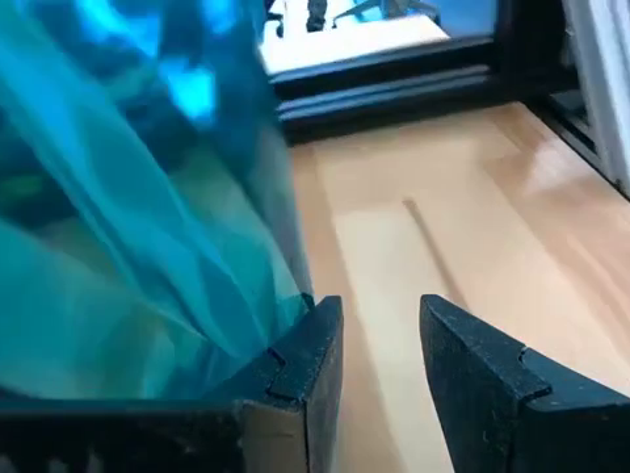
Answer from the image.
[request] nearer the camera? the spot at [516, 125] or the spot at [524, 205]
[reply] It's the spot at [524, 205].
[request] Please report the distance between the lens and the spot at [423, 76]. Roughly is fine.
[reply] It's roughly 27 centimetres from the lens.
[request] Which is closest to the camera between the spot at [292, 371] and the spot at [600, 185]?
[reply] The spot at [292, 371] sits closer.
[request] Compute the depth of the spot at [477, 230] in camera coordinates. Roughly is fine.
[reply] It's roughly 19 centimetres from the lens.
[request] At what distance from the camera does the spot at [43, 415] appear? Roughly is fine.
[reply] Somewhere near 4 centimetres.
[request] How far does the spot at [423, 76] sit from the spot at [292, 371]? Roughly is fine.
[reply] Roughly 25 centimetres.
